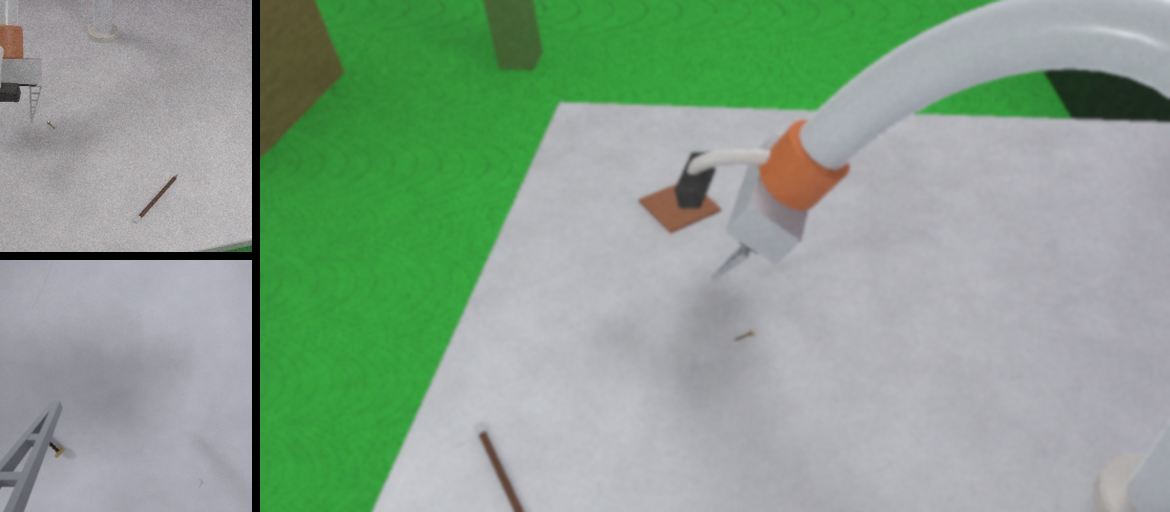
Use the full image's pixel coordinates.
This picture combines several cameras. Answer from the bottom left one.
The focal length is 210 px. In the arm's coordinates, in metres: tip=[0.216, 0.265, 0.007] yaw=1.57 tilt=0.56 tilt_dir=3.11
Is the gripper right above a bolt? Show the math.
Bolt: pixel (56, 449)
Where the gripper would land: (159, 382)
Offset right in the image ≈ -0.067 m
Offset up in the image ≈ -0.044 m
Image right, in the arm's axes = (cos(yaw), sin(yaw)) = (cos(1.57), sin(1.57)) = (0.001, 1.000)
Image up, in the arm's axes = (-sin(yaw), cos(yaw)) = (-1.000, 0.001)
Move = offset right × image right + offset up × image up = -0.067 × (0.001, 1.000) + (-0.044) × (-1.000, 0.001) = (0.044, -0.067) m
Target = tip + move = (0.216, 0.265) + (0.044, -0.067) = (0.260, 0.198) m
Distance to move = √(0.044² + (-0.067)²) = 0.080 m
Lined up (within 0.02 m)? 0.080 ≥ 0.02, so no
